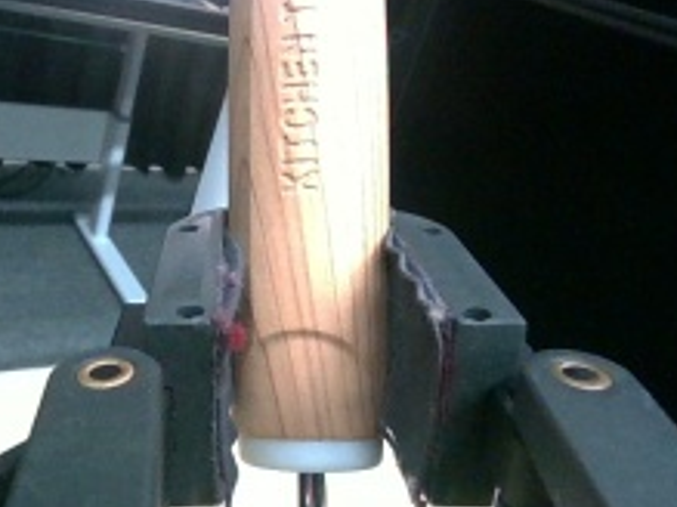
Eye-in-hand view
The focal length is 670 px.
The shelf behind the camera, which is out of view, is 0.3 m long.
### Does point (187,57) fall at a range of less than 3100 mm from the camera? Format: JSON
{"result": true}

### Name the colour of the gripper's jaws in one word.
Black

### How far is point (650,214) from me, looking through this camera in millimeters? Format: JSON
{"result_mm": 1148}

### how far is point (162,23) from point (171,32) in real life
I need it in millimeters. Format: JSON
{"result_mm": 34}

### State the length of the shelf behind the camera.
0.3 m

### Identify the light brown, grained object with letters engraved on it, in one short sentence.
It is the wooden handle of a kitchen utensil.

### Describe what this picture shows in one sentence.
A robot gripper with dark jaws holds a wooden handle engraved with lettering, with a metal-legged piece of furniture in the background.

